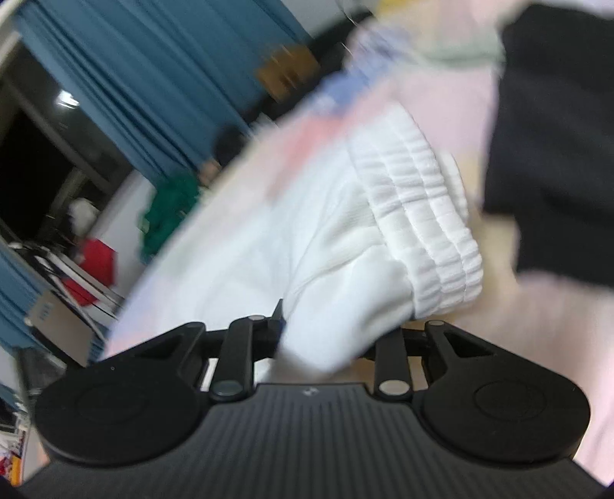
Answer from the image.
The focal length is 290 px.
Prompt: Roughly how far is the surface at (271, 19) from the surface at (170, 233) in the actual scene?
Response: Roughly 1260 mm.

Prompt: How far is the surface at (177, 57) from where the picture was taken?
Response: The camera is 1133 mm from the surface at (177, 57).

Prompt: At what distance from the camera does the surface at (105, 131) appear?
Response: Roughly 1100 mm.

Prompt: What's the depth to the surface at (532, 350)?
Response: About 120 mm.

Prompt: What's the range from the camera to the surface at (70, 193)?
Response: Somewhere near 1357 mm.

Prompt: I'd like the distance from the camera to the surface at (210, 11).
Response: Estimated at 1081 mm.

Prompt: What's the straight distance from the surface at (210, 11) over to the surface at (105, 131)?
Response: About 839 mm apart.

